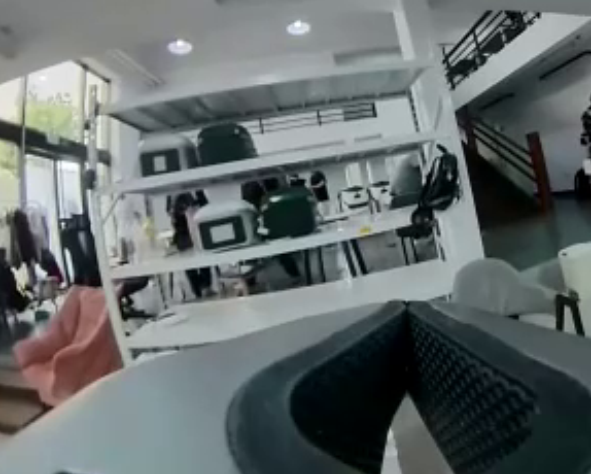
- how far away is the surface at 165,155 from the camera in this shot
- 1761mm.
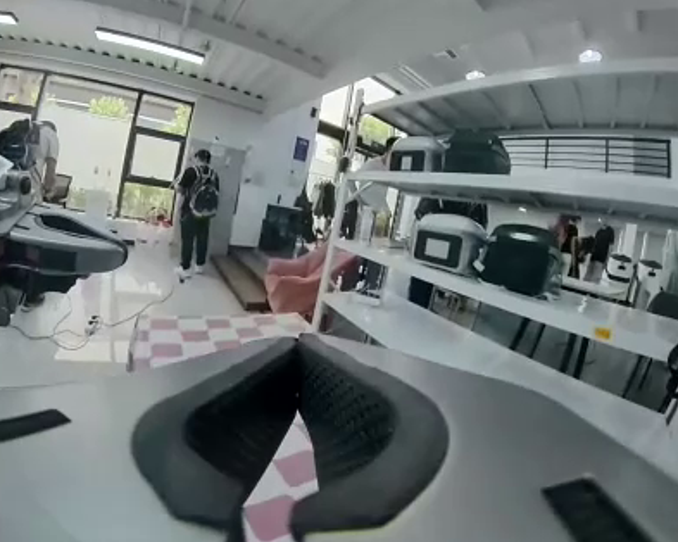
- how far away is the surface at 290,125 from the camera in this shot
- 4279mm.
